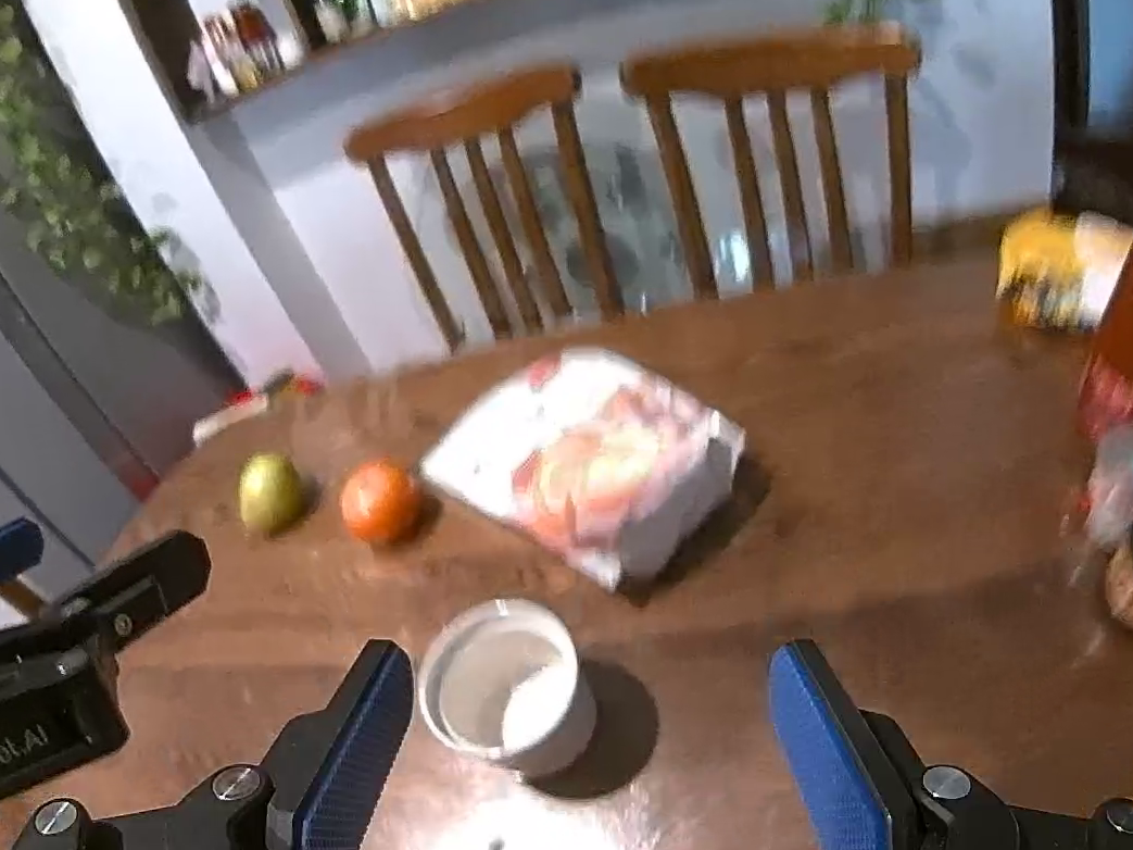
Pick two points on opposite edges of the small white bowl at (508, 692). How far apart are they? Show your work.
True size ≈ 9.4 cm
Opposite edges: (427, 649), (596, 717)
Apparent size = √((596 − 427)² + (717 − 649)²) = 182 px
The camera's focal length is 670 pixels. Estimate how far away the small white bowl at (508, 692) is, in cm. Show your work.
Distance = focal length × true size ÷ apparent size = 670 × 9.4 ÷ 182 = 34.6 cm
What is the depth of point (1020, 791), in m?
0.253
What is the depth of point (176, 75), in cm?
95.5
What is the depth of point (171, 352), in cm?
129.2
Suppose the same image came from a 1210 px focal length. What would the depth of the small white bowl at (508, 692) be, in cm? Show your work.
Distance = focal length × true size ÷ apparent size = 1210 × 9.4 ÷ 182 = 62.5 cm
